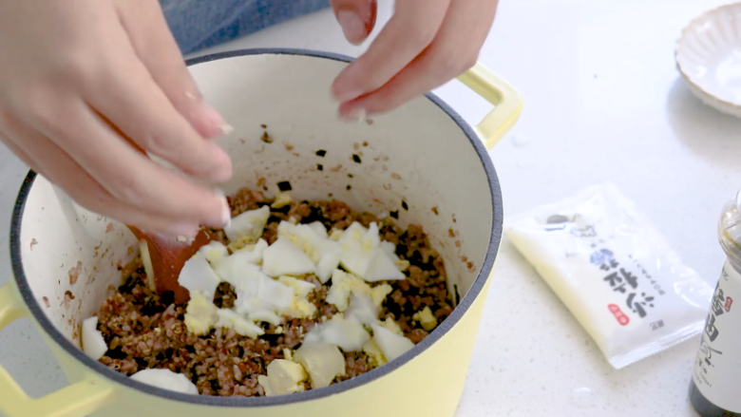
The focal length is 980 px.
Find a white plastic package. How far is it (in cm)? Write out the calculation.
Pixel: (613, 274)
Opposite edges: (535, 209), (691, 336)
Apparent span = √((691 − 535)² + (336 − 209)²) = 201 px
Actual span ≈ 11.1 cm
Depth = focal length × actual span ÷ apparent span = 980 × 11.1 ÷ 201 = 54.1 cm
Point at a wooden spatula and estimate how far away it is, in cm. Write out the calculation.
Pixel: (170, 259)
Opposite edges: (161, 294), (174, 238)
Apparent span = √((174 − 161)² + (294 − 238)²) = 57 px
Actual span ≈ 3.1 cm
Depth = focal length × actual span ÷ apparent span = 980 × 3.1 ÷ 57 = 53.3 cm
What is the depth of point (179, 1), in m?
0.585
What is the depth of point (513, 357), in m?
0.519
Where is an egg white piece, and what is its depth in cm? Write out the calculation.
Pixel: (166, 380)
Opposite edges: (131, 375), (198, 388)
Apparent span = √((198 − 131)² + (388 − 375)²) = 68 px
Actual span ≈ 3.3 cm
Depth = focal length × actual span ÷ apparent span = 980 × 3.3 ÷ 68 = 47.6 cm
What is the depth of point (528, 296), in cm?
54.4
